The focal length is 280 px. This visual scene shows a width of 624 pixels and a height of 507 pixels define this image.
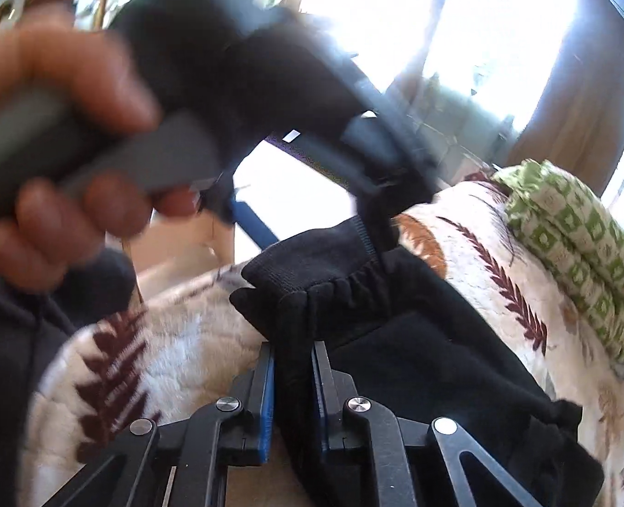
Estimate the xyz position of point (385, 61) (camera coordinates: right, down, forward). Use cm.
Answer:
(39.0, -97.3, 115.4)

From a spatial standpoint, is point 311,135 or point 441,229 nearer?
point 311,135

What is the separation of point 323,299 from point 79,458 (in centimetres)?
16.4

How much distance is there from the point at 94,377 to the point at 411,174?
0.622 ft

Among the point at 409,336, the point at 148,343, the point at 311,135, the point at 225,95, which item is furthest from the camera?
the point at 409,336

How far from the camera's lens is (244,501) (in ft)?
0.30

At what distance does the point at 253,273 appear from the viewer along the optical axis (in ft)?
0.51

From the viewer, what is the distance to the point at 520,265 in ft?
1.07

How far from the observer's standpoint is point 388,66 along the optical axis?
3.770 feet

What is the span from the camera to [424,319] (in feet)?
0.58

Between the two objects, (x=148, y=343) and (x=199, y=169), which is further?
(x=148, y=343)

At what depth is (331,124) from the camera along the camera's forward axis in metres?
0.09

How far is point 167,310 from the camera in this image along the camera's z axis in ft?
0.56

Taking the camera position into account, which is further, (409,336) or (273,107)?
(409,336)

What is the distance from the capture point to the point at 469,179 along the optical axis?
706mm

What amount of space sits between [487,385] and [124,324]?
250 mm

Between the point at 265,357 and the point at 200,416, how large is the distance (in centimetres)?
4.1

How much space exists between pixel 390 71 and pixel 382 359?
142.4 centimetres

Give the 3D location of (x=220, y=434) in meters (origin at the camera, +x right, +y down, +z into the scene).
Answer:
(-0.024, 0.049, 0.063)

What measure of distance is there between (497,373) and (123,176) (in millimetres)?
240

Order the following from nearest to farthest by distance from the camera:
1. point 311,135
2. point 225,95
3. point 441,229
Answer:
point 225,95
point 311,135
point 441,229

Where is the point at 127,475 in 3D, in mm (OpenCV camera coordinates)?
(-42, 51, 40)

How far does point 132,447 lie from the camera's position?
0.162 ft
